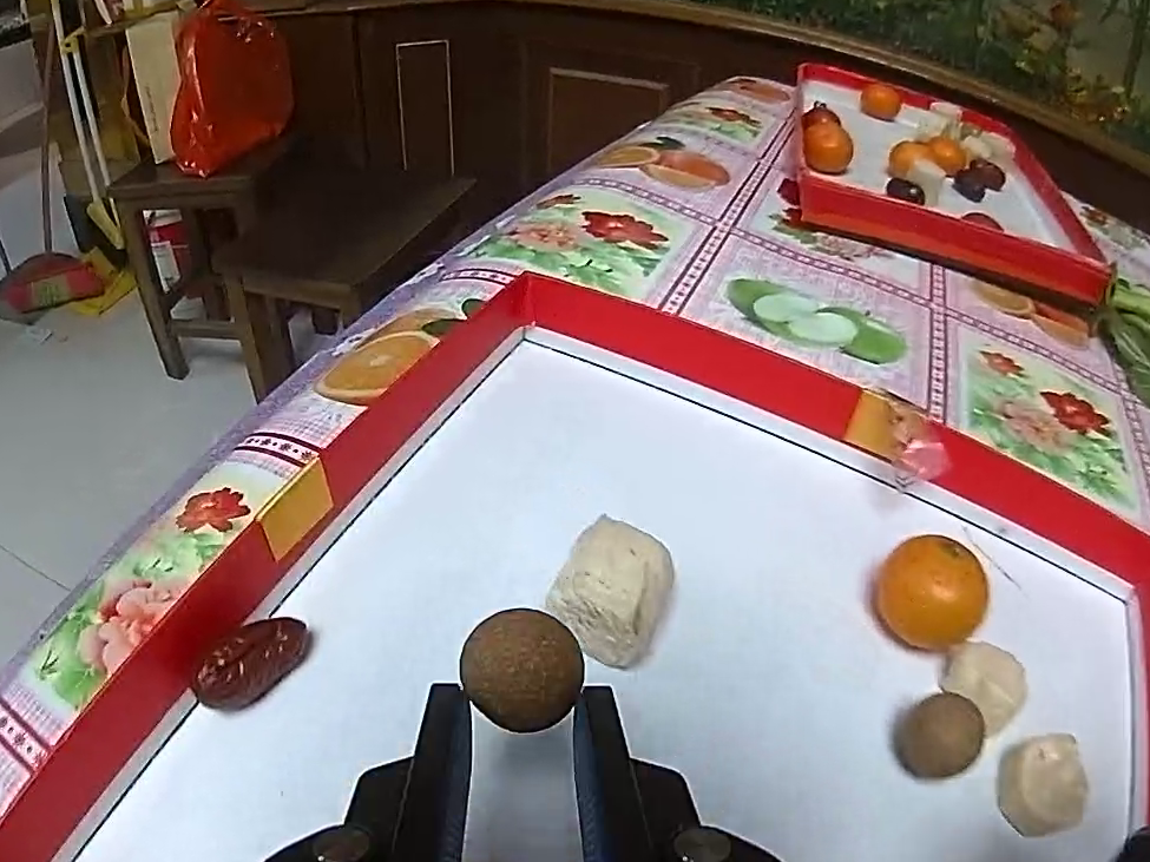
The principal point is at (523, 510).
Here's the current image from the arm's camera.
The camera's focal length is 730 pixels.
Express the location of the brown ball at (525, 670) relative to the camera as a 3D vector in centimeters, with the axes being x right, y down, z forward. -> (0.1, 2.5, 11.8)
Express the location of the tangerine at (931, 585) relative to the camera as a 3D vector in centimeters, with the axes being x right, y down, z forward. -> (10.8, 1.7, 16.9)
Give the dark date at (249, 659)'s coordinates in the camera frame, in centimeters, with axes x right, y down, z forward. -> (-6.4, 3.3, 16.2)
